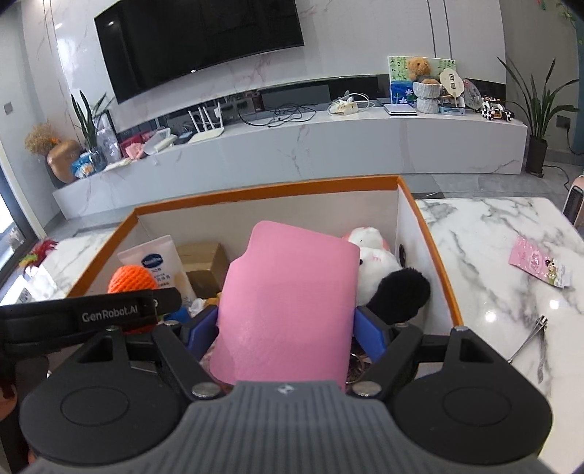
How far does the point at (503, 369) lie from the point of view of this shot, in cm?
5.2 centimetres.
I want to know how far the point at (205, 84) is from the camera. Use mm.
Roughly 1317 millimetres from the viewpoint.
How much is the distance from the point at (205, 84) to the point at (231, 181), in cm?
My estimate is 61.1 centimetres.
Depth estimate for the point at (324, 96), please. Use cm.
Estimated at 134.3 centimetres.
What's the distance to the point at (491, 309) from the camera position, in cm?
The depth is 22.0 centimetres.
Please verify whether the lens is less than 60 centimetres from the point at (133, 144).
nope
